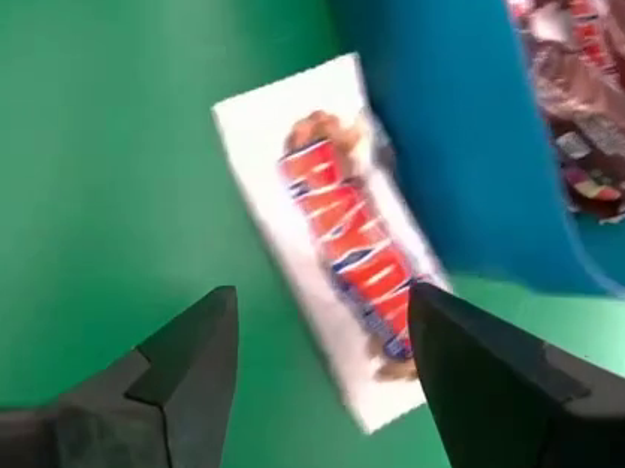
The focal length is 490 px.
How far must the end effector travel sideways and vertically to aim directly at the blue tray @ (420, 15) in centimeters? Roughly is fine. Answer: Right: 2 centimetres, up: 6 centimetres.
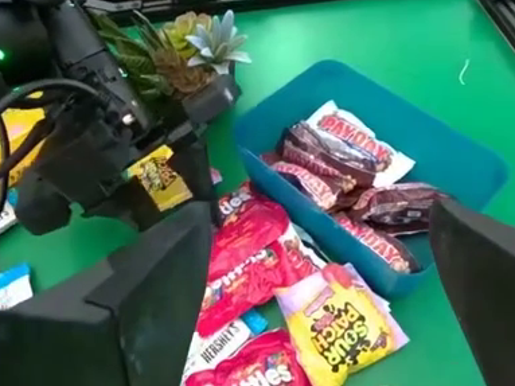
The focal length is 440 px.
How far must the end effector travel sideways and vertically to aim directly at the potted succulent @ (178, 61) in centimeters? Roughly is fine. Answer: Left: 9 centimetres, up: 0 centimetres.
